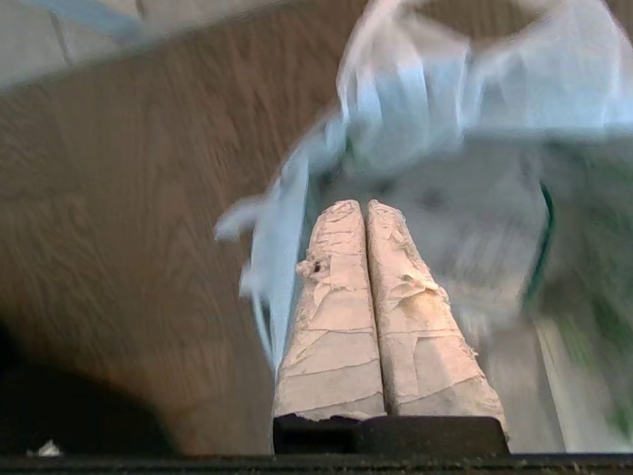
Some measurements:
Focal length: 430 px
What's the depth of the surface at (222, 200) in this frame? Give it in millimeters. 502 millimeters from the camera.
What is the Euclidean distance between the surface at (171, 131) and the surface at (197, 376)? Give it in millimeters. Just about 321 millimeters.
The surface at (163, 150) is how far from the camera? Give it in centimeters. Estimated at 49.3 centimeters.
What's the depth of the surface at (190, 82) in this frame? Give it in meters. Depth: 0.473 meters.
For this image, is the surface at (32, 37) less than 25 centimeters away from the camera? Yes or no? No
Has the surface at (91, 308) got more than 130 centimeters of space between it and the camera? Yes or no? No
